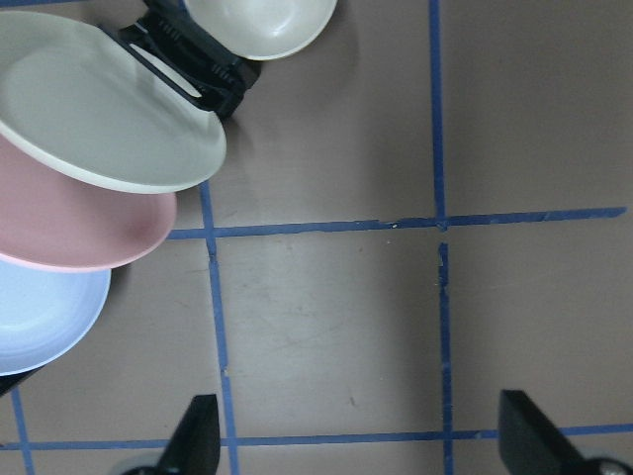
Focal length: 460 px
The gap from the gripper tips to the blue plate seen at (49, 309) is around 43 centimeters.
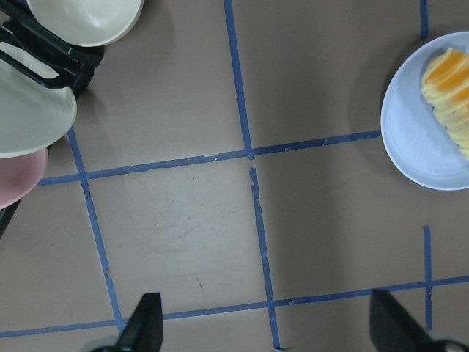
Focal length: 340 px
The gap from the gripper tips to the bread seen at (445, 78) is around 38 centimeters.
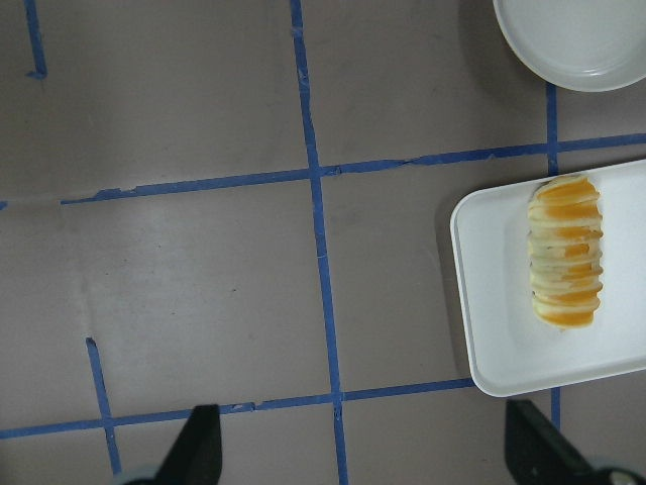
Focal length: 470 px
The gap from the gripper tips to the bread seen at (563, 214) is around 36 centimeters.
